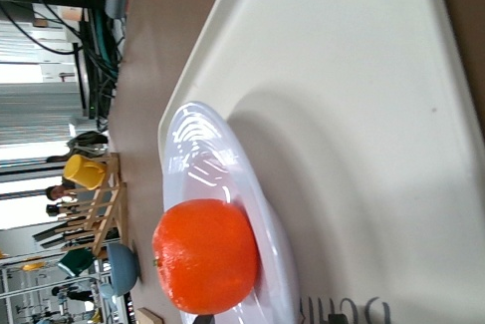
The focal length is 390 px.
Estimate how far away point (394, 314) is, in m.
0.150
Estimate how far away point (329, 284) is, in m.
0.189
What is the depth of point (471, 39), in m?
0.110
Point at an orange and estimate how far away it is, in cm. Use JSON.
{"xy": [204, 244], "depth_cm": 22.6}
